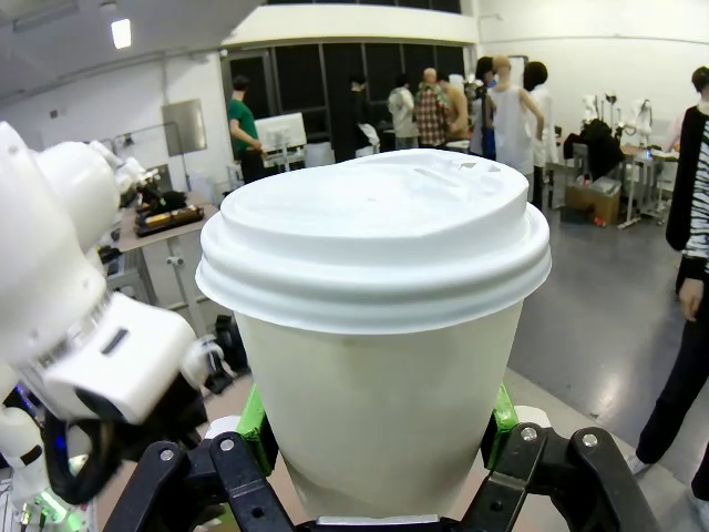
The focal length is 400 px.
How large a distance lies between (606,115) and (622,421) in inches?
177.75

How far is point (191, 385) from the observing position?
255 millimetres

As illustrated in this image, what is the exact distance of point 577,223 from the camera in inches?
160.89

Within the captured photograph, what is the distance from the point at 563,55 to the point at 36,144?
7.803m

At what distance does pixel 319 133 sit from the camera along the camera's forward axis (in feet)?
21.203

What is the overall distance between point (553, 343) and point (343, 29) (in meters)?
5.898

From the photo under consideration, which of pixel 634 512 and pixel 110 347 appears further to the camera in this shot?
pixel 110 347

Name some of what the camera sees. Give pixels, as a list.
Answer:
- lidded cup (377, 300)

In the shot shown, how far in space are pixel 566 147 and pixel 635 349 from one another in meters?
2.785

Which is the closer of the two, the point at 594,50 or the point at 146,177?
the point at 146,177

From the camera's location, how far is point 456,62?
6.726m

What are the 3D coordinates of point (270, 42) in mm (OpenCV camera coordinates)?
(-1322, -3657, 5555)

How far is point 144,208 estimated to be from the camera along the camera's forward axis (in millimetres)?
2308

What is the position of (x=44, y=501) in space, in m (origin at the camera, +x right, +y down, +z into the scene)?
(-0.653, 0.477, 0.564)

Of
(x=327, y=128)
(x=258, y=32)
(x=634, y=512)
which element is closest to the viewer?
(x=634, y=512)

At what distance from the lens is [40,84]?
3.964m

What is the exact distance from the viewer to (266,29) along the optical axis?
534.4cm

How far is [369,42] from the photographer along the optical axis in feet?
19.870
